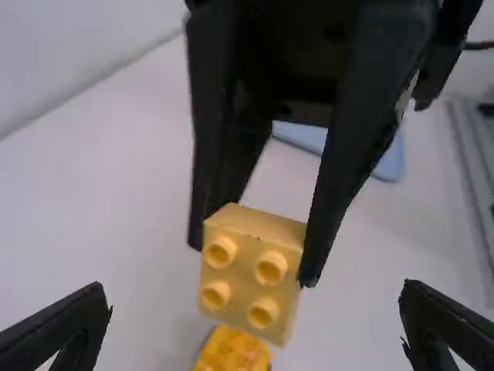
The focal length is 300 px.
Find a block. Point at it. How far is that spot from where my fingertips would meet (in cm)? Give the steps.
Where the fingertips would meet: at (255, 297), depth ≈ 9.5 cm
Block: at (249, 290), depth ≈ 9.3 cm
Ahead = object depth - fingertip depth = 9.3 - 9.5 = -0.2 cm
Right of the fingertips ≈ -0.2 cm
Down from the fingertips ≈ -0.3 cm
Distance = √(ahead² + right² + down²) = √((-0.2)² + (-0.2)² + (-0.3)²) = 0.4 cm
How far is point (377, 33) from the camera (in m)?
0.08
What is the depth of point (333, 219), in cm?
8.4
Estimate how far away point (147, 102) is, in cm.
52.2
